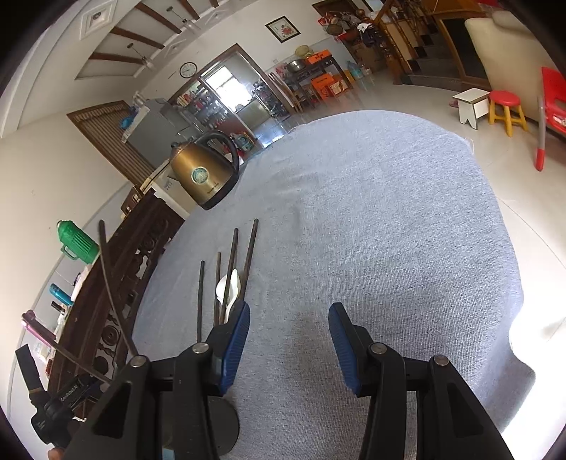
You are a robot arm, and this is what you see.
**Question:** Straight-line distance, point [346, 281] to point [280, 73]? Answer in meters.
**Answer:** about 4.554 meters

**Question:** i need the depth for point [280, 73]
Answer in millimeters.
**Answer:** about 3188 millimeters

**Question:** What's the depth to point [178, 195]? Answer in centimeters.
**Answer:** about 173.9 centimeters

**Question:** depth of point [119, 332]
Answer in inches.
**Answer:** about 19.0 inches

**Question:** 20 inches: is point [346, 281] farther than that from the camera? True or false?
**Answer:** false

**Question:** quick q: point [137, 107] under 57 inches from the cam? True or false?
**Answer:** false

